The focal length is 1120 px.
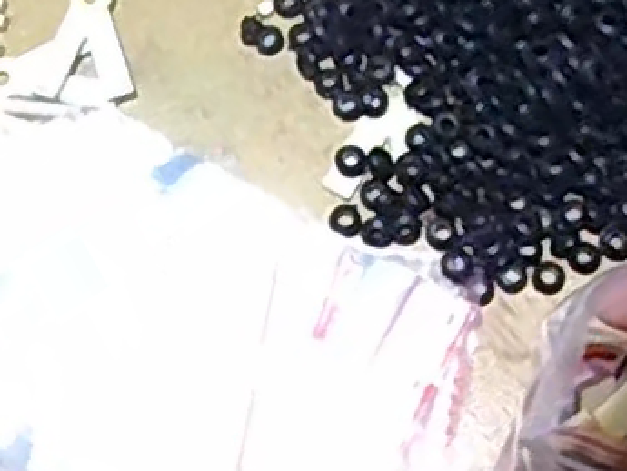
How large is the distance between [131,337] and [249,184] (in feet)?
0.19

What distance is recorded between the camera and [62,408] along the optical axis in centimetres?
32.8

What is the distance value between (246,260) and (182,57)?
7.3 cm

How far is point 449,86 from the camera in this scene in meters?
0.35

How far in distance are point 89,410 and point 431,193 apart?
121 mm

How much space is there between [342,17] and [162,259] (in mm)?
96

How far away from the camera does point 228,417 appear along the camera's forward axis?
0.33 meters

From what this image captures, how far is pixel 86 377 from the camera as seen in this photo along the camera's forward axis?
0.33 meters

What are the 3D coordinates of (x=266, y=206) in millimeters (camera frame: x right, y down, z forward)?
(-15, -9, 344)

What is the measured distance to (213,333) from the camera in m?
0.34

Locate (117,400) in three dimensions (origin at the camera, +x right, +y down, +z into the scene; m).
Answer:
(-0.058, 0.048, 0.330)

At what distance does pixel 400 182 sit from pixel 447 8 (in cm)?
5.8

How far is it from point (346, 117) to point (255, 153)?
3.1 centimetres

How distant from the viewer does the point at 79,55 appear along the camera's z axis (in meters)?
0.36

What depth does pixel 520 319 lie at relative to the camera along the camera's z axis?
13.16 inches

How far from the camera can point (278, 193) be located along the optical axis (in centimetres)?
34.7

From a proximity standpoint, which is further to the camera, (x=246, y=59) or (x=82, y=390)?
(x=246, y=59)

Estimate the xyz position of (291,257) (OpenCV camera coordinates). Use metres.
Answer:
(-0.007, 0.007, 0.340)

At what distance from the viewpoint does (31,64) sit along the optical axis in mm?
360
